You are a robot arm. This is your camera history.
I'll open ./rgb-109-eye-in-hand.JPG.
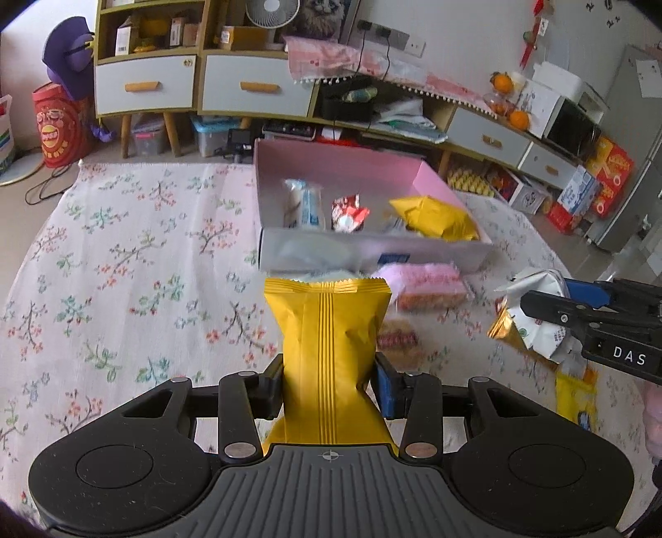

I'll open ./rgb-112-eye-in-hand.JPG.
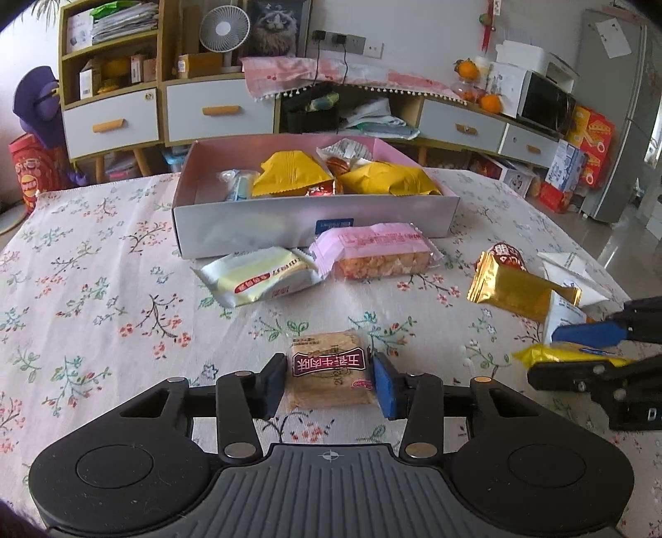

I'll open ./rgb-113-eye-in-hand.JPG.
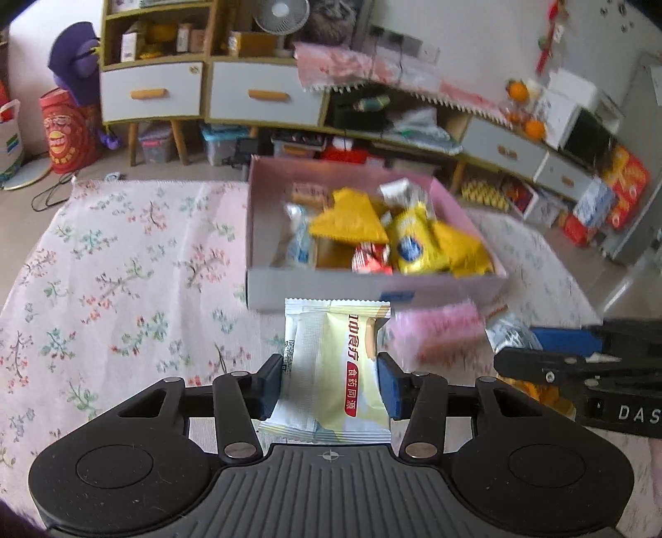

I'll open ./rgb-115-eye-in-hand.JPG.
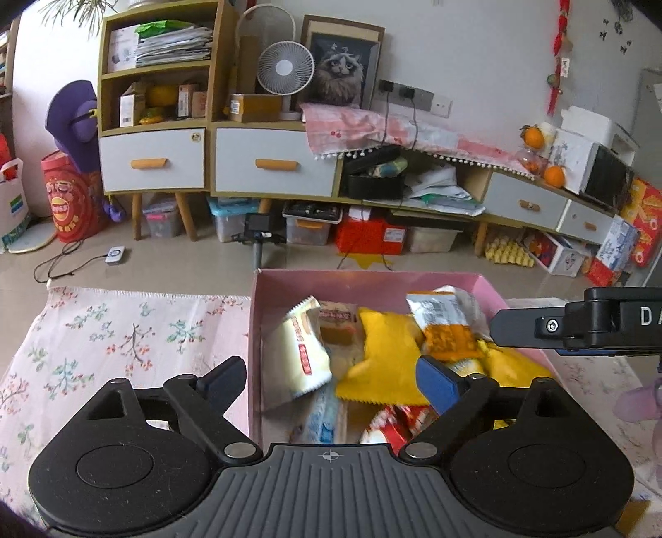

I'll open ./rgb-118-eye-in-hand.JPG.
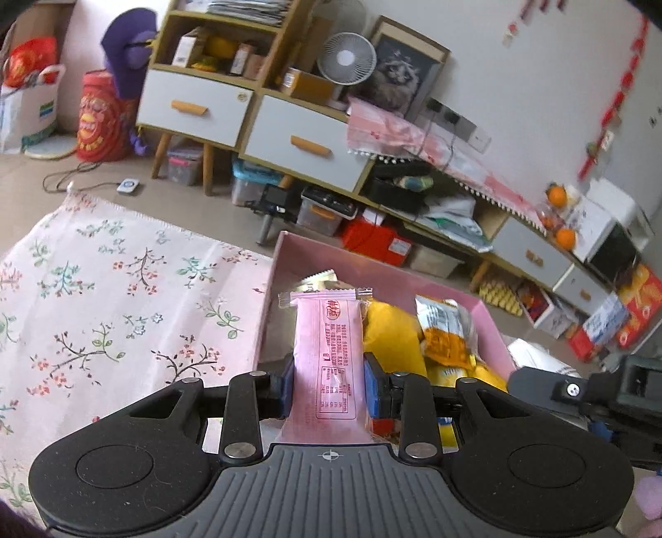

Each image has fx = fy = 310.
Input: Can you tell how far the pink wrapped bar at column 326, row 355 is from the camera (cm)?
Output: That's 13.9 cm.
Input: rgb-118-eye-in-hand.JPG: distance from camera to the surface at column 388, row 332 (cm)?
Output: The camera is 22.4 cm from the surface at column 388, row 332.
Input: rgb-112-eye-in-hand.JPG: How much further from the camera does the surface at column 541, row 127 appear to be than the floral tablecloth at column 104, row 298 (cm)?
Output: Something like 95.5 cm.
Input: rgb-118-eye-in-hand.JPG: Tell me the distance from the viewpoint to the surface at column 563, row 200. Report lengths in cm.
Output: That's 106.8 cm.
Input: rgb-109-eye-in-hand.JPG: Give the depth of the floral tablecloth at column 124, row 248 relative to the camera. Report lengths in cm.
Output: Maybe 24.6 cm.
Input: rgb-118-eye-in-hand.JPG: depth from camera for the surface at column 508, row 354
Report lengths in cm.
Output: Its depth is about 27.9 cm.
